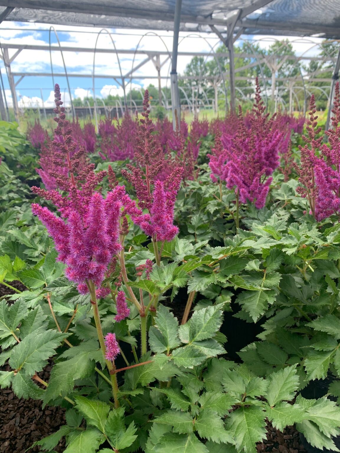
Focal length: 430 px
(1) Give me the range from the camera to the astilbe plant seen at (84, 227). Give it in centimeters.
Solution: 63.6 centimeters.
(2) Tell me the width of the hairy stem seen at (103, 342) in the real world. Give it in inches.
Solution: 0.3 inches.
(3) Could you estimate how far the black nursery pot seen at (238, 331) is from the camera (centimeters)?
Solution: 93.7 centimeters.
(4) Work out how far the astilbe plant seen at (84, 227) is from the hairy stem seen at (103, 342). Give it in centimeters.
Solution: 18.7 centimeters.
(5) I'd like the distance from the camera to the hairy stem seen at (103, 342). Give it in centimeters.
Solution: 67.9 centimeters.
